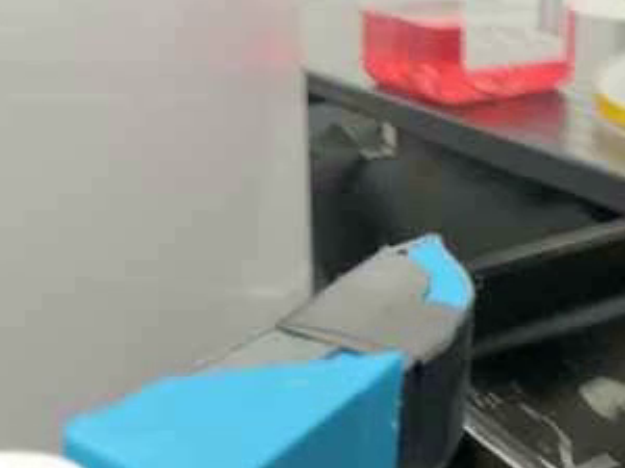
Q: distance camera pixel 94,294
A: 364 mm from the camera.
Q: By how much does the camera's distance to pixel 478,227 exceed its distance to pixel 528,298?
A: About 188 mm further away.
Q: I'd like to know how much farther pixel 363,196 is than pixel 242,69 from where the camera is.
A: Around 391 mm, I think.
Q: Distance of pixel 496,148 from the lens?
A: About 353 mm from the camera.
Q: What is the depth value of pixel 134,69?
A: It's 355 mm away.
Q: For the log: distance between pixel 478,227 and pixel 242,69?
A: roughly 365 mm
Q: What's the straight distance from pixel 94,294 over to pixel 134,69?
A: Around 89 mm.
